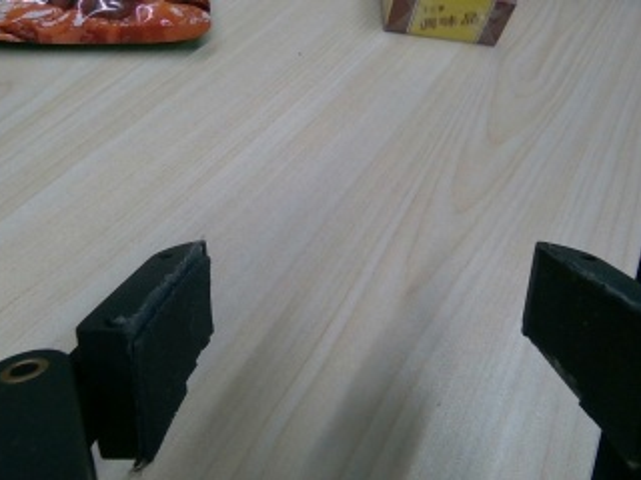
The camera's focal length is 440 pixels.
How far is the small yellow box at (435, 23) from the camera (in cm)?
21.6
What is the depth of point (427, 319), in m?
0.141
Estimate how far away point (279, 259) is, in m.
0.144
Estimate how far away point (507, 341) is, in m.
0.141
